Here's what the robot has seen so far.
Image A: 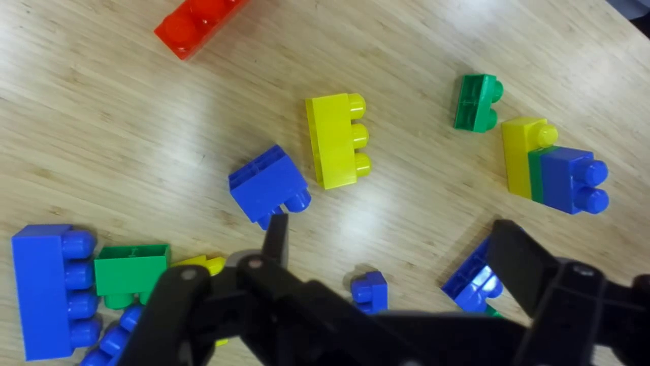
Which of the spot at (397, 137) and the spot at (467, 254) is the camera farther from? the spot at (467, 254)
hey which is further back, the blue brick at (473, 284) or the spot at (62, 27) the blue brick at (473, 284)
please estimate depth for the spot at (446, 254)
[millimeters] 487 mm
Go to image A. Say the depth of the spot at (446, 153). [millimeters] 450 mm
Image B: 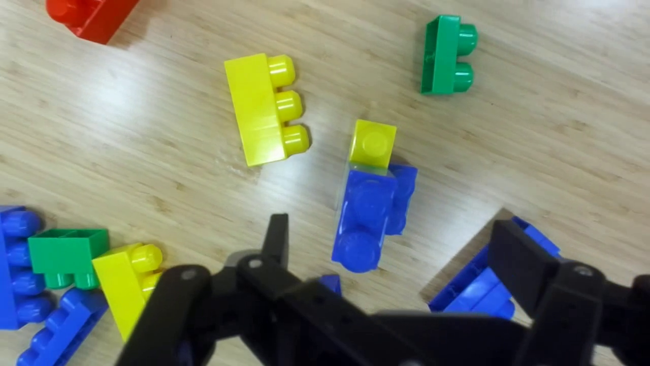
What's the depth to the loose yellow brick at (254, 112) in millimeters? 332 mm
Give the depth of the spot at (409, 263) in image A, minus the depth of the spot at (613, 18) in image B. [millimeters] 148 mm
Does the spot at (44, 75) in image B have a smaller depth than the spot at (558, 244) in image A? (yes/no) yes
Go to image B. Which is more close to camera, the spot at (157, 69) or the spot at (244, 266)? the spot at (244, 266)
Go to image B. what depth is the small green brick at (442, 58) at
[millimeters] 314 mm
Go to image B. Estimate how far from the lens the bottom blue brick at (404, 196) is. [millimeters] 325 mm
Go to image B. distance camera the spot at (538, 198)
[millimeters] 361 mm
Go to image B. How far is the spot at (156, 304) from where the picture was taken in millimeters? 94 mm
